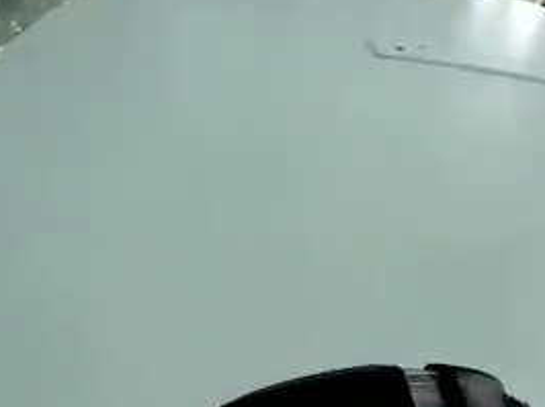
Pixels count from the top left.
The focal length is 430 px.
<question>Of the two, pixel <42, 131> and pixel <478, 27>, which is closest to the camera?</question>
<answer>pixel <42, 131></answer>
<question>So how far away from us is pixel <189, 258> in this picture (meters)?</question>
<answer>0.211</answer>
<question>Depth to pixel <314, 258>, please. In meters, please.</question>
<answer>0.212</answer>
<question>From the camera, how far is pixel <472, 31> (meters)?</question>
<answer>0.582</answer>
